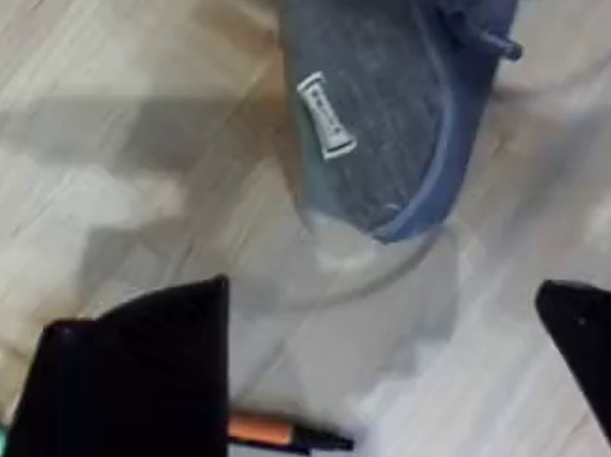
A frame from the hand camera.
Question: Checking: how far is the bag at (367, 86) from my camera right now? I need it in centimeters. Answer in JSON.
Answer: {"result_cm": 28.5}

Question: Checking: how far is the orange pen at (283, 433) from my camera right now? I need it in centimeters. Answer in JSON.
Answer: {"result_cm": 33.5}

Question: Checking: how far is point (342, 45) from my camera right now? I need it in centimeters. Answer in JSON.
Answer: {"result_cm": 29.0}

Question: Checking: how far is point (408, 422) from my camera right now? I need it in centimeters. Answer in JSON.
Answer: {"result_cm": 36.0}

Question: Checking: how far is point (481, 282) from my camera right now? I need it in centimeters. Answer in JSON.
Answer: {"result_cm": 36.8}

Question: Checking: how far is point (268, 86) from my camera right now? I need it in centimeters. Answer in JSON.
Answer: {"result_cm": 33.7}

